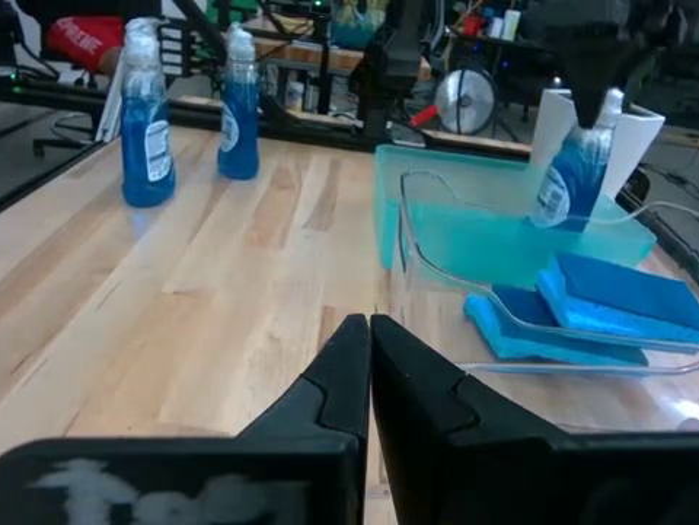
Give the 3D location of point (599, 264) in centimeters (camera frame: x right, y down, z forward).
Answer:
(19.8, 0.2, 38.0)

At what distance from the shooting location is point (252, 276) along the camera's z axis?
413 millimetres

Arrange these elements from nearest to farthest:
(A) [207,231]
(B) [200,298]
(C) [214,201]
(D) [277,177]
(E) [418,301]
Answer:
(B) [200,298]
(E) [418,301]
(A) [207,231]
(C) [214,201]
(D) [277,177]

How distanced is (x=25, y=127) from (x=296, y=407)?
122.65 inches

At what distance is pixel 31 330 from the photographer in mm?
319

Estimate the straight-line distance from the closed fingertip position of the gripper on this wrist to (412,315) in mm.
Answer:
293

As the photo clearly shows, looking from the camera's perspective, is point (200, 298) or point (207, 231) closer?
point (200, 298)

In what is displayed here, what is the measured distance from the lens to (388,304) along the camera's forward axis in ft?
1.336

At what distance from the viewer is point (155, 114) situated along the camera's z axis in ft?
1.485

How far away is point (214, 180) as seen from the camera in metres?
0.580

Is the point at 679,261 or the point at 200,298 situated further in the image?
the point at 679,261

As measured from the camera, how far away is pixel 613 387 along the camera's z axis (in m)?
0.358

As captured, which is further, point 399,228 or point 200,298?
point 399,228

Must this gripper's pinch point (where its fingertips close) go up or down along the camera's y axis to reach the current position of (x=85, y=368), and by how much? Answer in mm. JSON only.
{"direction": "down", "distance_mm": 49}

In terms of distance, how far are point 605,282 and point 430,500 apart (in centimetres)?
34.5

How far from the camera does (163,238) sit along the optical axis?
0.445 metres

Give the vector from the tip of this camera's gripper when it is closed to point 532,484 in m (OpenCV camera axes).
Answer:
(0.009, 0.001, -0.068)

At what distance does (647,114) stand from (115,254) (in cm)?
63.7

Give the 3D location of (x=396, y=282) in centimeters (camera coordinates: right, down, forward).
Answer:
(4.3, 1.8, 43.9)

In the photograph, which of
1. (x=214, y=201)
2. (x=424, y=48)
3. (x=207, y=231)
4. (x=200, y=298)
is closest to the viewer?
(x=200, y=298)

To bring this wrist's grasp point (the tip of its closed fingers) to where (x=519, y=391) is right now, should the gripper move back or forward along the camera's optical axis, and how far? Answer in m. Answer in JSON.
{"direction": "forward", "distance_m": 0.230}

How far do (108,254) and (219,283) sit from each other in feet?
0.350

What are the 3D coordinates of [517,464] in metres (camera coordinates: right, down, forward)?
(0.016, 0.019, 0.044)

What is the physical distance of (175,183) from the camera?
55.6cm

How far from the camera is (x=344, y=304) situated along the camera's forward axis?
398 millimetres

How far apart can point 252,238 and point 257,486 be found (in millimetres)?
446

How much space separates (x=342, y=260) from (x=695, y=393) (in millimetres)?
303
